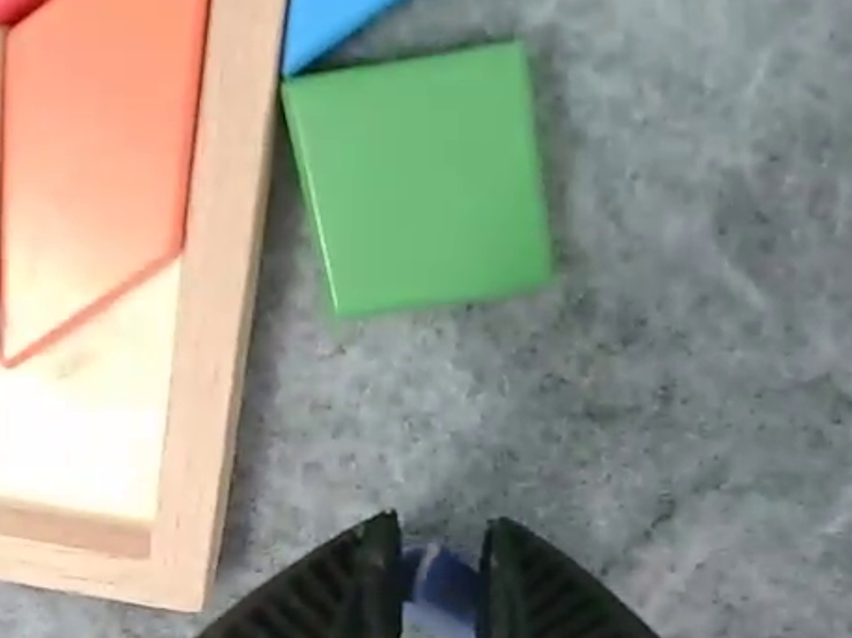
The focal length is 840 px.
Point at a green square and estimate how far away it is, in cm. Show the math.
Position in the image: (416, 155)
Opposite edges: (402, 61), (442, 303)
Size in the image = √((442 − 402)² + (303 − 61)²) = 245 px
Real size ≈ 3.5 cm
Depth = focal length × real size ÷ size in the image = 840 × 3.5 ÷ 245 = 12.0 cm
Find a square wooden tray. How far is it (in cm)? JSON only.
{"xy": [69, 472], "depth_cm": 14.8}
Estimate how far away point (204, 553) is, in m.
0.15
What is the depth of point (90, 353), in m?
0.14
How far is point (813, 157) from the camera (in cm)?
13.2
